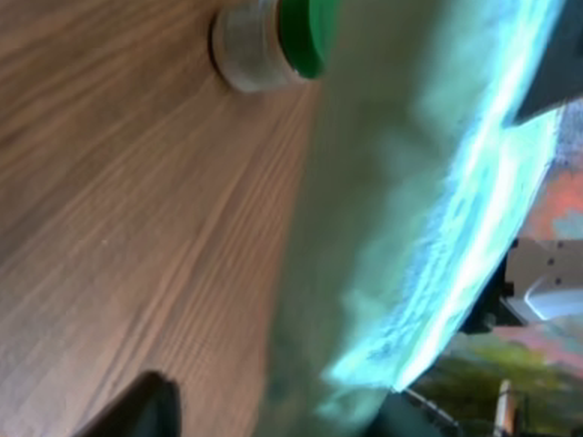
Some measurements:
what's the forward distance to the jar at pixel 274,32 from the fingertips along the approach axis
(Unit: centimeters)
27.6 centimeters.

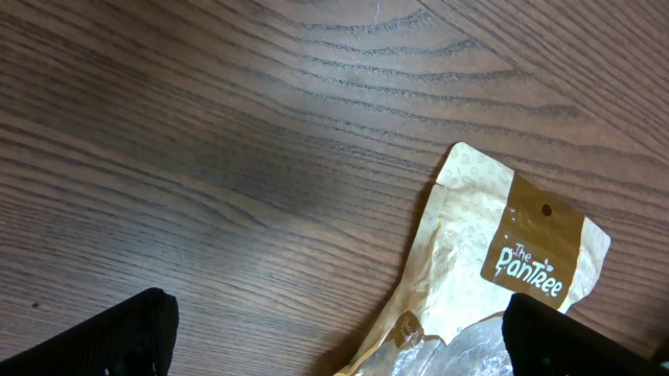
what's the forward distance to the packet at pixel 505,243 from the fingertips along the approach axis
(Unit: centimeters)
9.1 centimeters.

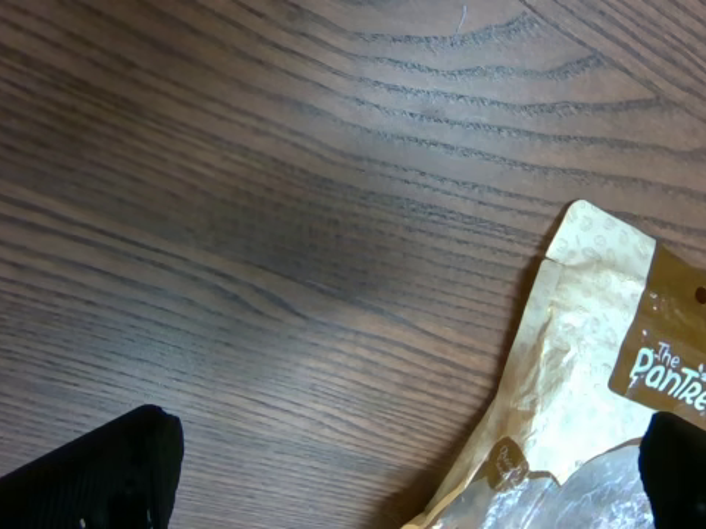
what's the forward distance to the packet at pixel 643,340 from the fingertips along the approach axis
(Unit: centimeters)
9.1 centimeters.

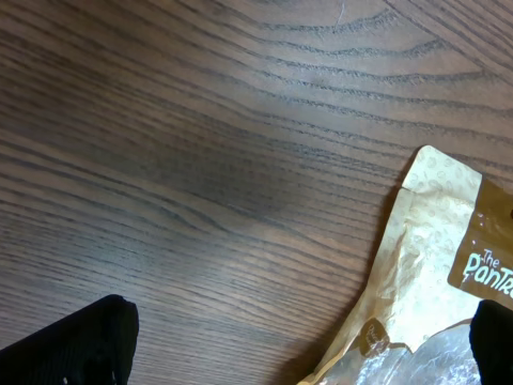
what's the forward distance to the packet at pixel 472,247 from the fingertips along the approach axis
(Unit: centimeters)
9.1 centimeters.

